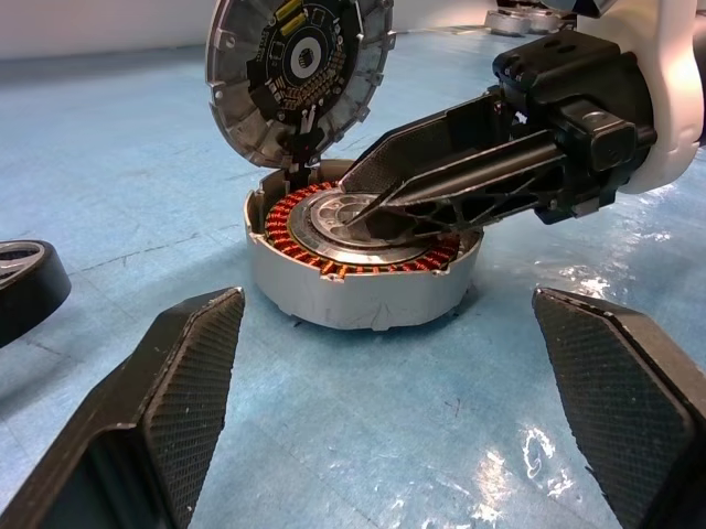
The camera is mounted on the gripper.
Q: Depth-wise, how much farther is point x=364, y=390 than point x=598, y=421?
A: Around 7 cm.
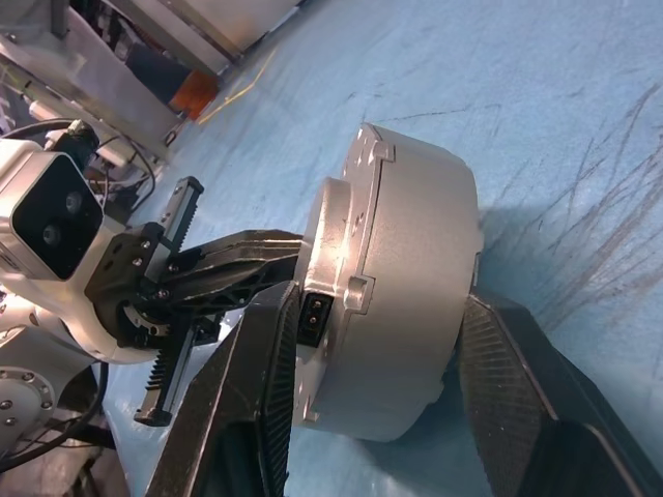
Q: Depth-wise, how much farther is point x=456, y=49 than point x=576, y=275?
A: Around 12 cm.
